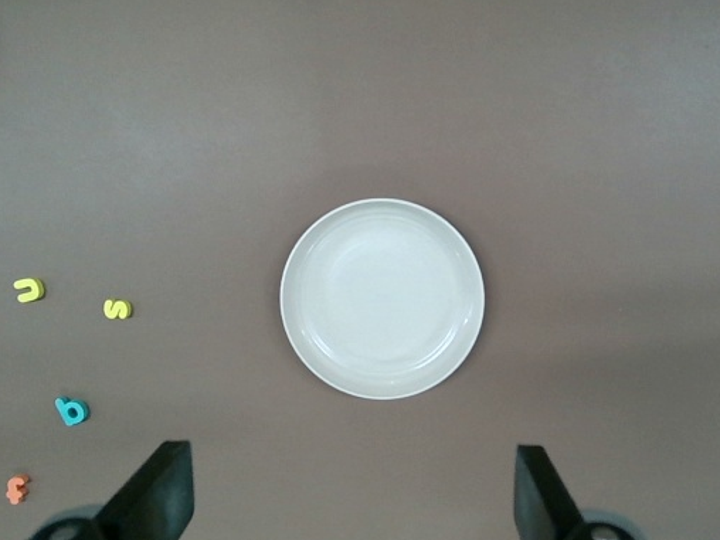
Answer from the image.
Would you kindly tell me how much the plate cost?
I can't tell the plate's price from a photo.

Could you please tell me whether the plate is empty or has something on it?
It is empty.

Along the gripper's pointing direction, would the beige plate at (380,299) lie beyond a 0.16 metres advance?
Yep

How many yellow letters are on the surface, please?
Two yellow letters.

